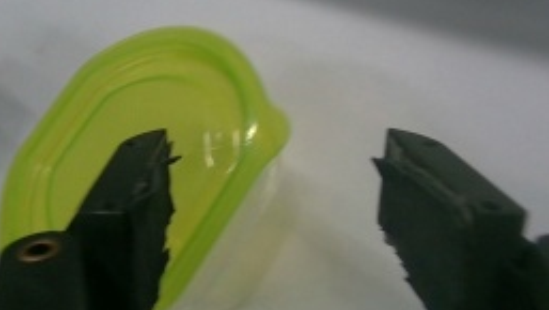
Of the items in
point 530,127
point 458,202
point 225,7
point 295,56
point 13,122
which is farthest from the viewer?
point 13,122

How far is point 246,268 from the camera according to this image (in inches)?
7.18

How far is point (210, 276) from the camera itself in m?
0.188

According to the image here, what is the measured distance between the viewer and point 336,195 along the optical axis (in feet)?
0.588

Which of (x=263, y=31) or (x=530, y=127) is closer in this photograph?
(x=530, y=127)

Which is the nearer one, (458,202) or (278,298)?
(458,202)

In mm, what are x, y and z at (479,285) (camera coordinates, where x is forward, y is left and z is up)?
(76, -32, -20)

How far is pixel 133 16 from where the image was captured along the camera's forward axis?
29.5cm

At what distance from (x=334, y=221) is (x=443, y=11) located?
0.098 meters

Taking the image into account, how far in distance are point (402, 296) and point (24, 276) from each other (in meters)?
0.123

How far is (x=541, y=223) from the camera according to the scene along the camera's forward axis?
14.7 centimetres

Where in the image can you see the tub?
(195, 112)

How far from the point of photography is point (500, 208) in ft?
0.246

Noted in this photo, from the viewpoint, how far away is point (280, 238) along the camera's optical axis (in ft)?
0.595

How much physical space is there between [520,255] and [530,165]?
0.302 feet

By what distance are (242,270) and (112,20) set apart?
0.678 ft

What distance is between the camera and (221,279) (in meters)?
0.185

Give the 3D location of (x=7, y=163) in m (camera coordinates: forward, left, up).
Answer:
(0.284, 0.172, -0.006)
